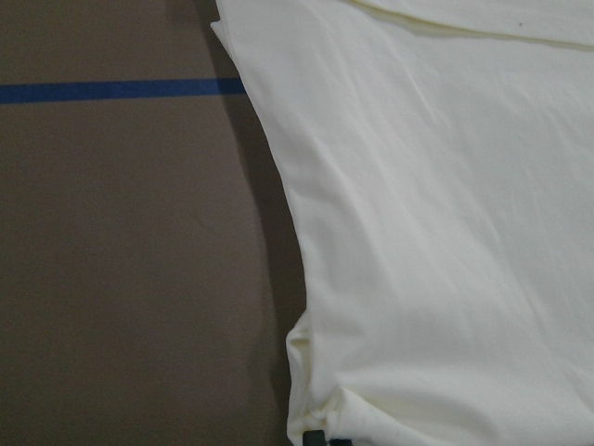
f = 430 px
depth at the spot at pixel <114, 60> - 8.5 in
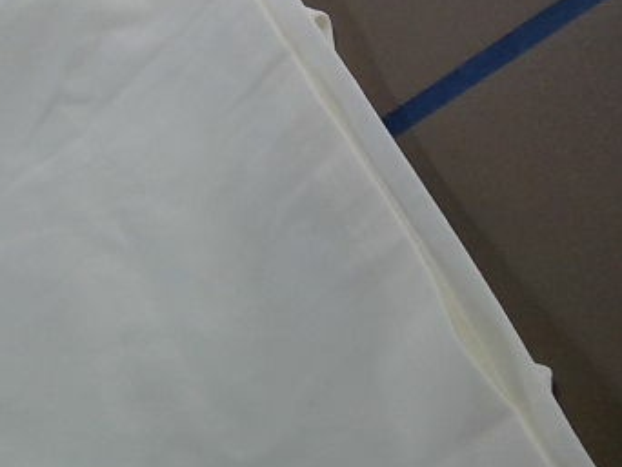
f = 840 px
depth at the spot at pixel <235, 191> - 13.7 in
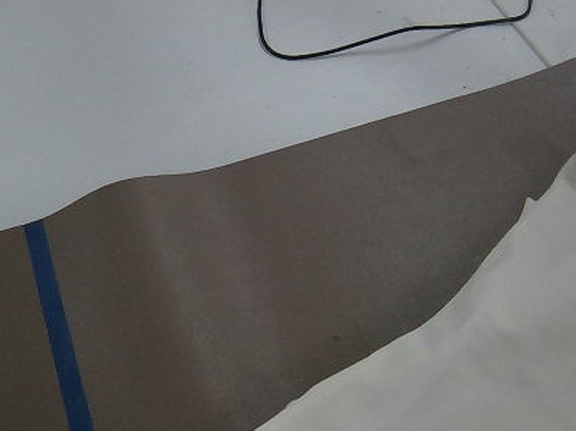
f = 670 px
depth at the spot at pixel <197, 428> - 11.2 in
